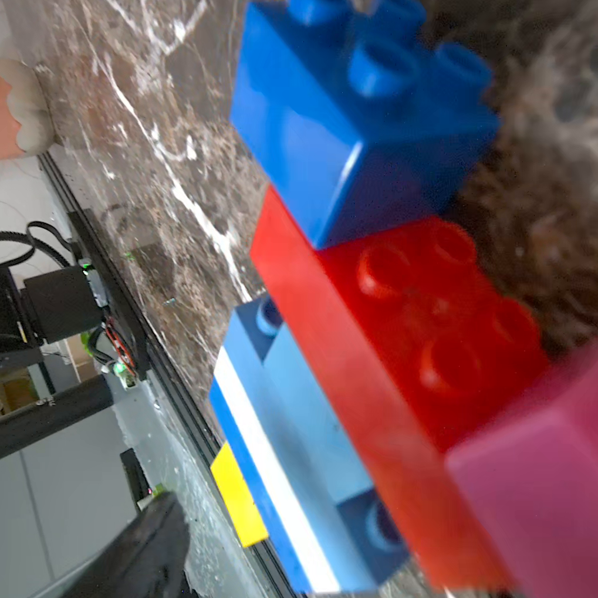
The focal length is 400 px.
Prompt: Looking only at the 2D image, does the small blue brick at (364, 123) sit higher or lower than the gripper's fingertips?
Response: Higher

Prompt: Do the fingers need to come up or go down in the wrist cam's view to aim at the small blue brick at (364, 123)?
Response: Up

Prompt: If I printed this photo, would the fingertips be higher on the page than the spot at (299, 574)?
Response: Yes

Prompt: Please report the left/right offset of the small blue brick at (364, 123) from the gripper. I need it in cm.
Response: Right by 0.4 centimetres

